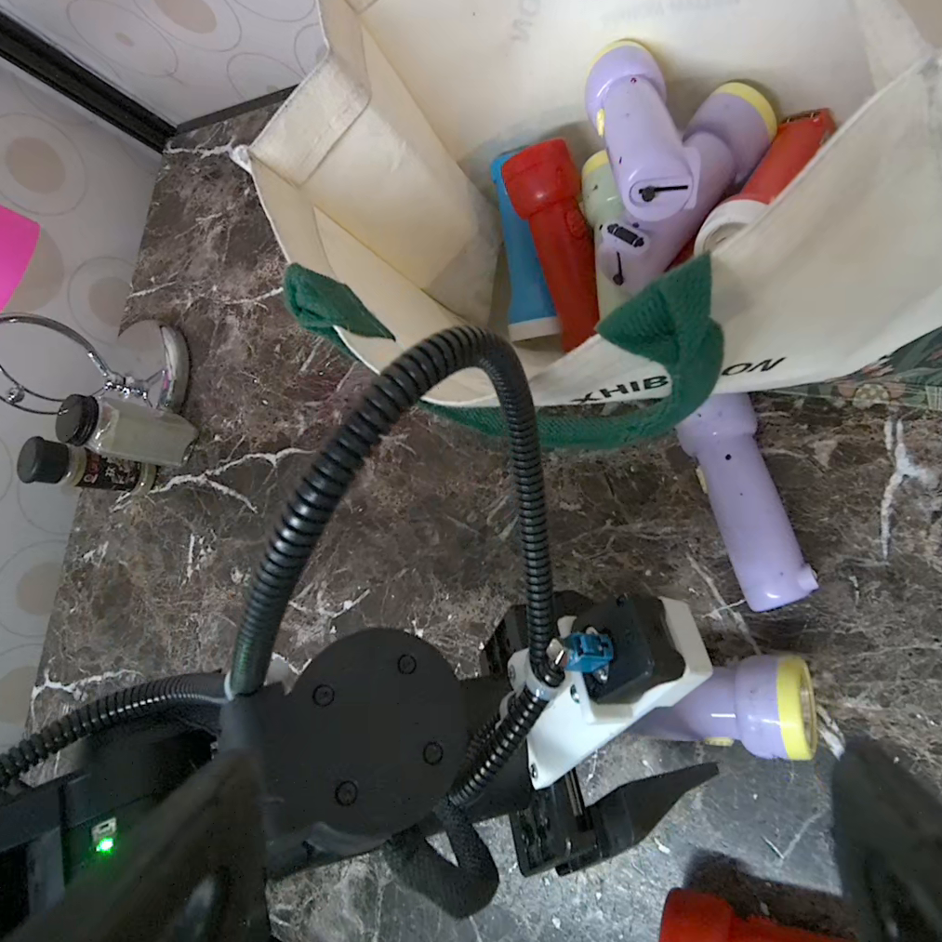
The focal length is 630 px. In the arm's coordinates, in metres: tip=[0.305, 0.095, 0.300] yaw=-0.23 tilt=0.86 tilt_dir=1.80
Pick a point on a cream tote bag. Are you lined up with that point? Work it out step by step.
Cream tote bag: at (912, 190)
Going straight down, the gripper lands at: (783, 669)
Offset right in the picture ~ 0.069 m
Offset up in the picture ~ 0.132 m
Picture right, in the arm's axes = (cos(yaw), sin(yaw)) = (cos(-0.23), sin(-0.23)) = (0.974, -0.228)
Picture up, in the arm's axes = (-sin(yaw), cos(yaw)) = (0.228, 0.974)
Move = offset right * picture right + offset up * picture up = 0.069 * (0.974, -0.228) + 0.132 * (0.228, 0.974) = (0.097, 0.113) m
Target = tip + move = (0.305, 0.095) + (0.097, 0.113) = (0.402, 0.208) m
Distance to move = sqrt(0.097**2 + 0.113**2) = 0.149 m
Lined up (within 0.02 m)? 0.149 >= 0.02, so no
